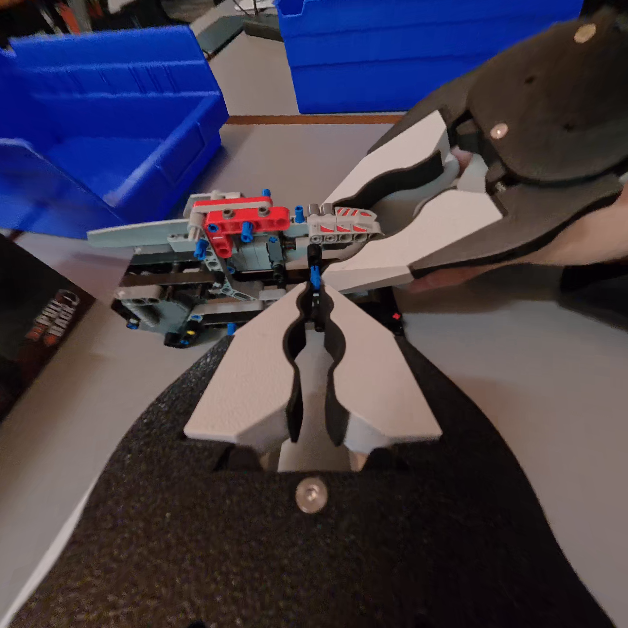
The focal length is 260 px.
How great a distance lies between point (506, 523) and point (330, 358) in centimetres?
13.1

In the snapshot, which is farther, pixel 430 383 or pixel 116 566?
pixel 430 383

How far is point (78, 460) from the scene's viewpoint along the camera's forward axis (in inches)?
6.33

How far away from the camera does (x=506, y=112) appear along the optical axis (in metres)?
0.11

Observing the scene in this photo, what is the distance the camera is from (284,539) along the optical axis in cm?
4.4

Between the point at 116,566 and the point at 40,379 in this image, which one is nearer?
the point at 116,566

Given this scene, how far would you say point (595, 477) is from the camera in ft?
0.43

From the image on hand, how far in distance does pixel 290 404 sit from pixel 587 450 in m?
0.17

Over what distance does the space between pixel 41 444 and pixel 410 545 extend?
0.23 metres

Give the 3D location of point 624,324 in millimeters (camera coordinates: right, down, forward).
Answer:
(199, 7, 169)

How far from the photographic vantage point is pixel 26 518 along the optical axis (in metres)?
0.15

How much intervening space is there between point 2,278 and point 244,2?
3.211 feet

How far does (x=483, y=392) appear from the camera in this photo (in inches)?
6.20

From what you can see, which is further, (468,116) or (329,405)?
(468,116)

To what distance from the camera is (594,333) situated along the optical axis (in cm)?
16.8

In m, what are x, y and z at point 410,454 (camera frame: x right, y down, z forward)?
(0.022, 0.032, 0.061)

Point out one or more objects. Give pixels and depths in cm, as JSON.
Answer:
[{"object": "partly built lego model", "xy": [217, 271], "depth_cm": 14.4}]

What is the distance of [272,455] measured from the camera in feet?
0.47
